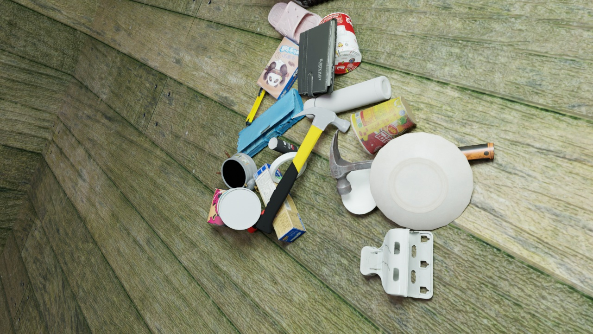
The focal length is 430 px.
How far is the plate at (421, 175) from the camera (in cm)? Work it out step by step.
Opposite edges: (369, 181), (473, 181)
Physical size ≈ 19.4 cm
Size in pixels = 473 − 369 = 104 px
Distance from the camera = focal length × physical size / size in pixels = 430 × 19.4 / 104 = 80.2 cm
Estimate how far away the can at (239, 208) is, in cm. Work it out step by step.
Opposite edges: (217, 208), (261, 208)
Physical size ≈ 11.3 cm
Size in pixels = 261 − 217 = 44 px
Distance from the camera = focal length × physical size / size in pixels = 430 × 11.3 / 44 = 110.4 cm
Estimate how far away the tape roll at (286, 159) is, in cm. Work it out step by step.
Opposite edges: (269, 173), (306, 163)
Physical size ≈ 9.5 cm
Size in pixels = √((306 − 269)² + (173 − 163)²) = 38 px
Distance from the camera = focal length × physical size / size in pixels = 430 × 9.5 / 38 = 107.5 cm
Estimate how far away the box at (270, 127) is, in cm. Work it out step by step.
Opposite edges: (237, 152), (301, 99)
Physical size ≈ 22.8 cm
Size in pixels = √((301 − 237)² + (152 − 99)²) = 83 px
Distance from the camera = focal length × physical size / size in pixels = 430 × 22.8 / 83 = 118.1 cm
